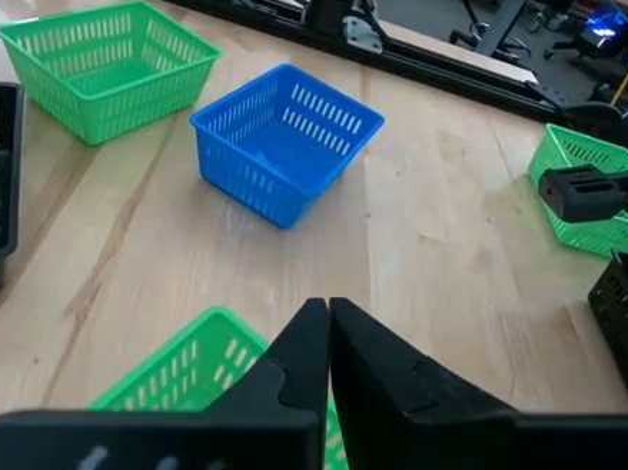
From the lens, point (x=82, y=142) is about 14.3 inches away.
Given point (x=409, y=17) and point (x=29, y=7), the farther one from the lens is point (x=409, y=17).
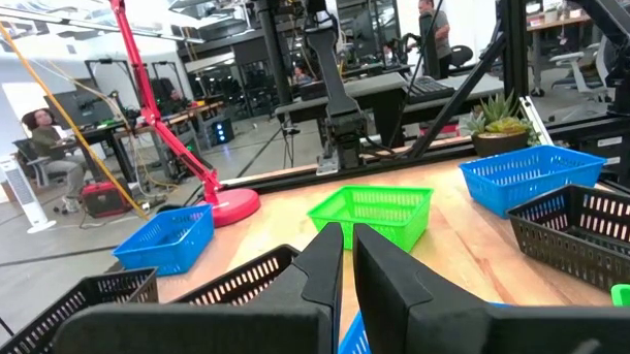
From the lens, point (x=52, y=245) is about 125.5 inches away.
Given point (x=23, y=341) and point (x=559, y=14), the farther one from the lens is point (x=559, y=14).
